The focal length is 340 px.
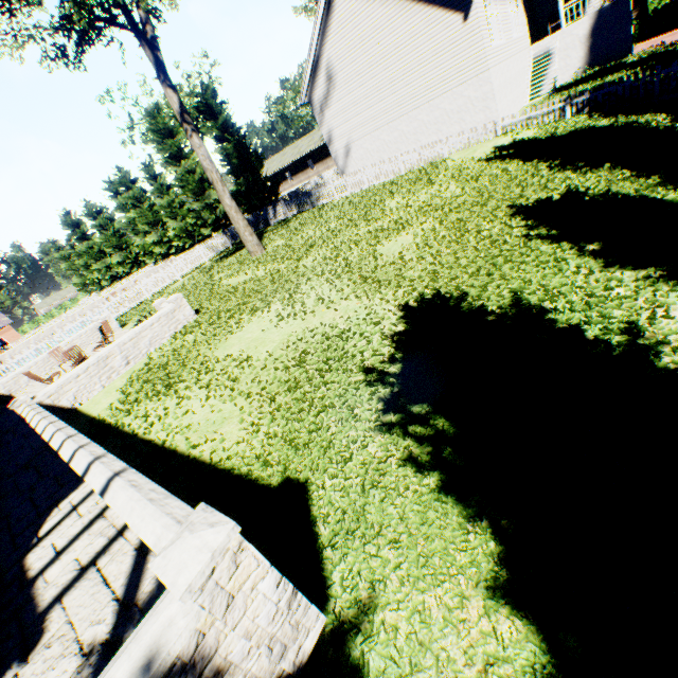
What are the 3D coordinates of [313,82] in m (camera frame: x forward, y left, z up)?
(20.44, 1.56, 15.49)

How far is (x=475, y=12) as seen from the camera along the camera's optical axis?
14984mm

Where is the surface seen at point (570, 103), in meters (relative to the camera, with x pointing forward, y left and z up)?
(13.34, -9.11, 9.28)

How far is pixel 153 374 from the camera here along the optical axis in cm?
895

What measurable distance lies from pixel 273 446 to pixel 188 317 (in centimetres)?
869

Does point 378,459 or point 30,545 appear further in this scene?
point 30,545

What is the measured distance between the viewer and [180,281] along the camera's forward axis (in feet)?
81.6

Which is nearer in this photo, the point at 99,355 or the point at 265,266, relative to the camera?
the point at 99,355

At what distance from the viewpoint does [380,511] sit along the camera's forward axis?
3641 mm

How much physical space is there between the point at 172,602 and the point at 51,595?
3.09 metres

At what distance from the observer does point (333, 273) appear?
977 centimetres

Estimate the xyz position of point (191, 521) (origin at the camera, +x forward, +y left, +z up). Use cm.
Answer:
(223, 97, -120)

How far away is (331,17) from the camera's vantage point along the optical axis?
17922mm

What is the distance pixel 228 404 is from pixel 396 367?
10.5 feet

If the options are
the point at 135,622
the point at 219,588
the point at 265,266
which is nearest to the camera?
the point at 219,588

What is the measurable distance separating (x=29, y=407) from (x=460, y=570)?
32.9 ft

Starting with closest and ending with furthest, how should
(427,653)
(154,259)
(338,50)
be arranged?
(427,653) < (338,50) < (154,259)

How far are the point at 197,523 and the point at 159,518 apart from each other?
2.41ft

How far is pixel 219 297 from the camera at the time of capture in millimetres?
13297

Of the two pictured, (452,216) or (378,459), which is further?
(452,216)

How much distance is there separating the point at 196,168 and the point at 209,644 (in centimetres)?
4039

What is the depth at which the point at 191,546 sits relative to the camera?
2057 millimetres

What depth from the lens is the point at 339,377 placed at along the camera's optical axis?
18.7ft
